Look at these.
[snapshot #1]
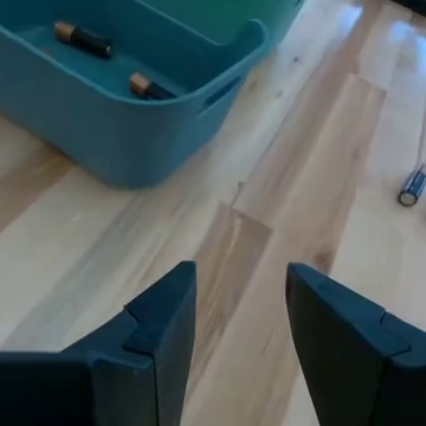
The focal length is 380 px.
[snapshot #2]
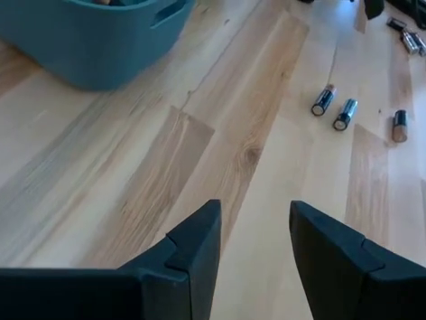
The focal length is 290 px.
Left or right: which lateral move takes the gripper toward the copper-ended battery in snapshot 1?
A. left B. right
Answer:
A
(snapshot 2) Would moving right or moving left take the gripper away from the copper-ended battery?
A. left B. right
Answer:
A
